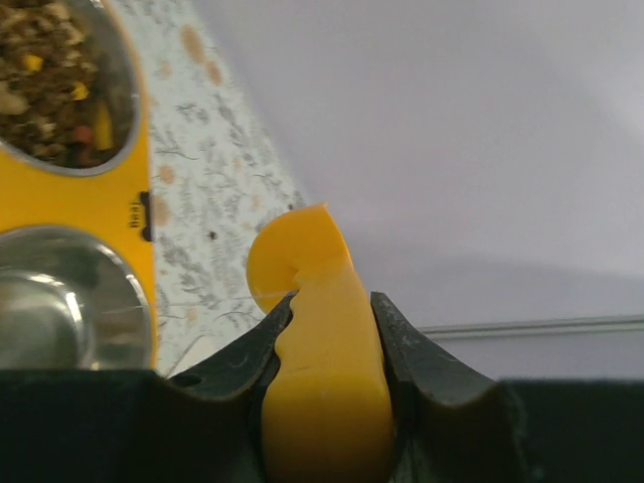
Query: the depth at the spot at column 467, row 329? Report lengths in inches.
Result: Roughly 43 inches
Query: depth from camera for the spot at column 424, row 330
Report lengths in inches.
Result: Roughly 44 inches
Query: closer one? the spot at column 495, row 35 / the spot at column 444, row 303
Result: The spot at column 495, row 35
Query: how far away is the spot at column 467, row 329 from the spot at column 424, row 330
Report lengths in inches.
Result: Roughly 4 inches
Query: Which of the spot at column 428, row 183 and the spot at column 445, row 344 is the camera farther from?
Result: The spot at column 445, row 344
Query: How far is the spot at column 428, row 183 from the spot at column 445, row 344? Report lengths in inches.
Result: Roughly 22 inches
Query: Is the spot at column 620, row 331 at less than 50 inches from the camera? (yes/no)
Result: Yes
